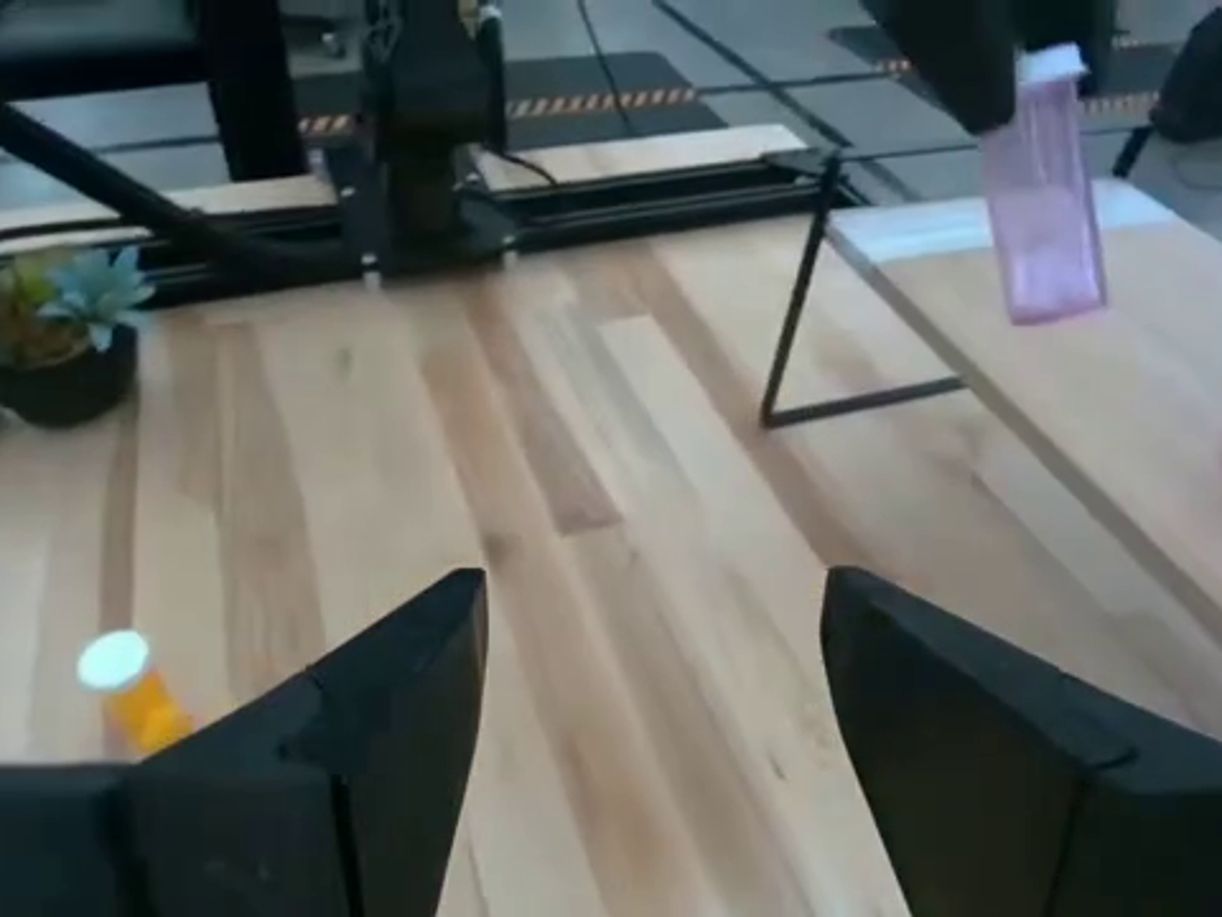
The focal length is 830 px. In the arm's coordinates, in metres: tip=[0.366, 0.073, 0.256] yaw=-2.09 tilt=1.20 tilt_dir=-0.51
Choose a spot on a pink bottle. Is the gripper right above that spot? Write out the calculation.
Pink bottle: at (1037, 179)
Spot straight below the gripper: below the image
Offset right in the image ~ 0.100 m
Offset up in the image ~ 0.126 m
Image right, in the arm's axes = (cos(yaw), sin(yaw)) = (cos(-2.09), sin(-2.09)) = (-0.496, -0.868)
Image up, in the arm's axes = (-sin(yaw), cos(yaw)) = (0.868, -0.496)
Move = offset right * image right + offset up * image up = 0.100 * (-0.496, -0.868) + 0.126 * (0.868, -0.496) = (0.060, -0.149) m
New position = tip + move = (0.366, 0.073) + (0.060, -0.149) = (0.426, -0.076) m
Distance to move = sqrt(0.060**2 + (-0.149)**2) = 0.161 m
Lined up (within 0.02 m)? 0.161 >= 0.02, so no
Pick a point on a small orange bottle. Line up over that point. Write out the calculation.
Small orange bottle: at (120, 676)
Spot straight below the gripper: below the image
Offset right in the image ~ -0.195 m
Offset up in the image ~ 0.112 m
Image right, in the arm's axes = (cos(yaw), sin(yaw)) = (cos(-2.09), sin(-2.09)) = (-0.496, -0.868)
Image up, in the arm's axes = (-sin(yaw), cos(yaw)) = (0.868, -0.496)
Move = offset right * image right + offset up * image up = -0.195 * (-0.496, -0.868) + 0.112 * (0.868, -0.496) = (0.194, 0.114) m
New position = tip + move = (0.366, 0.073) + (0.194, 0.114) = (0.560, 0.187) m
Distance to move = sqrt(0.194**2 + 0.114**2) = 0.225 m
Lined up before the move (within 0.02 m)? 0.225 >= 0.02, so no
